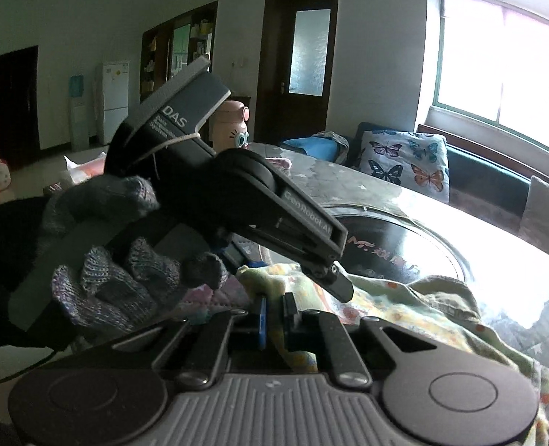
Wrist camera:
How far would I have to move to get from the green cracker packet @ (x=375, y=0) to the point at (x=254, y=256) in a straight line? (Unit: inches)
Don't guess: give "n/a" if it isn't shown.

n/a

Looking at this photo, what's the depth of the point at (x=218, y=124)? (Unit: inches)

24.8

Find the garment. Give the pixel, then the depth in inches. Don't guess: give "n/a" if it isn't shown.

(x=400, y=309), 9.2 inches

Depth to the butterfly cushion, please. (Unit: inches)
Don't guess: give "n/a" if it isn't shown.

61.5

